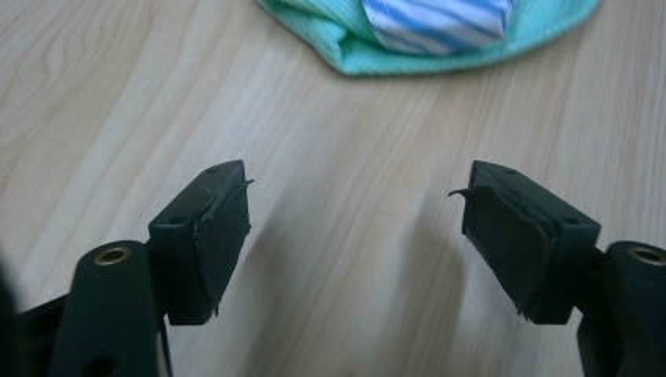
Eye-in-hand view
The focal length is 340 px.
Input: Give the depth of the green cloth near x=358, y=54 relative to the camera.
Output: 13.4 cm
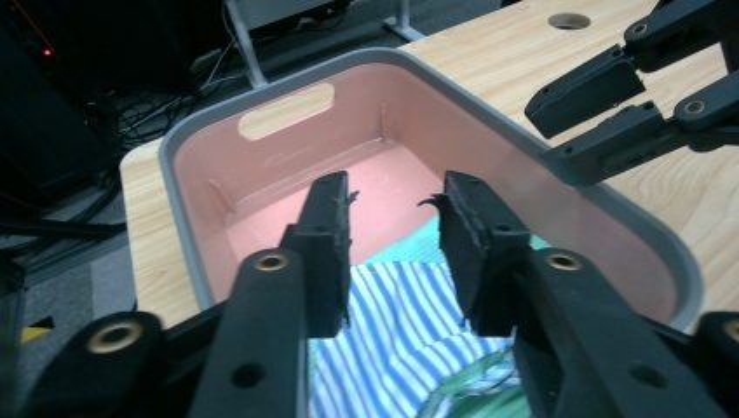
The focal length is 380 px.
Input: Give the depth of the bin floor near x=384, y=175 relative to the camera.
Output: 32.8 cm
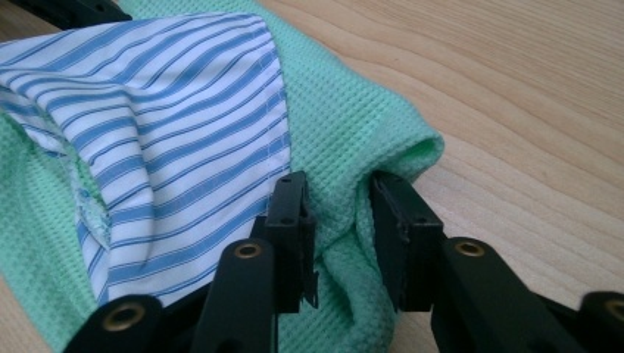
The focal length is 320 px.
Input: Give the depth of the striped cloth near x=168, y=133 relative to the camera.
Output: 10.0 cm
